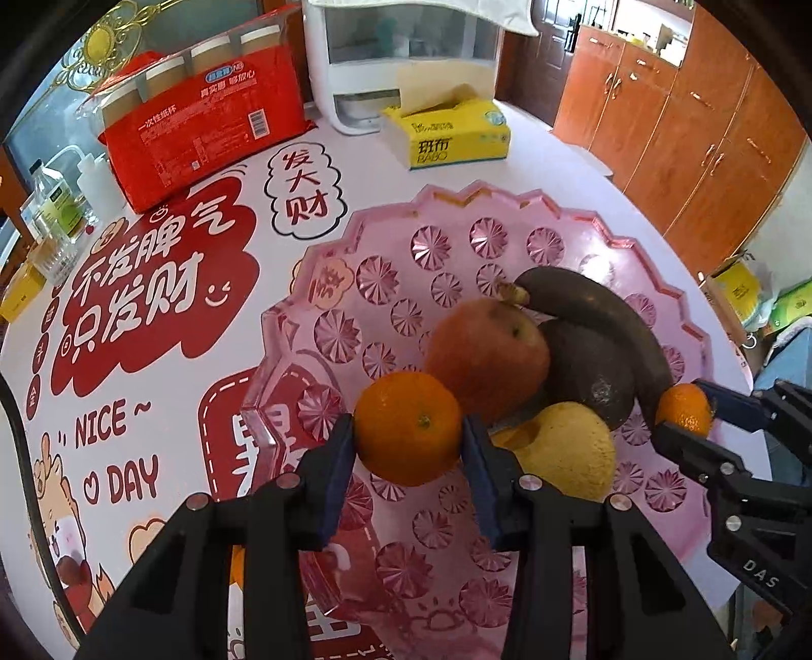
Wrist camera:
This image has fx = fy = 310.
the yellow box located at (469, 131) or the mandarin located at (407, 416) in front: mandarin
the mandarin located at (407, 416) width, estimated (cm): 3.9
